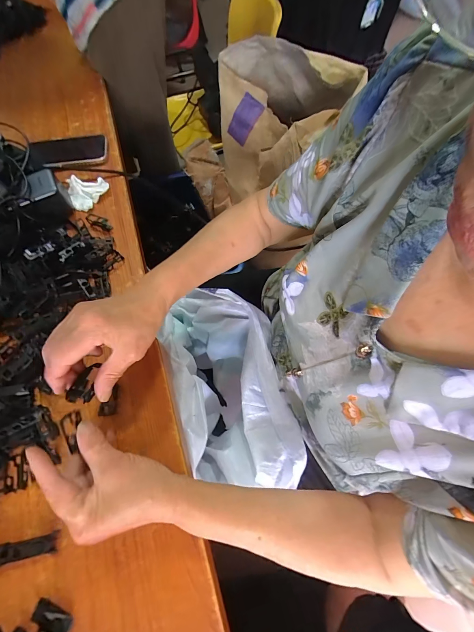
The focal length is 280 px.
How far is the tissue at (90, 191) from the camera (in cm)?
47.4
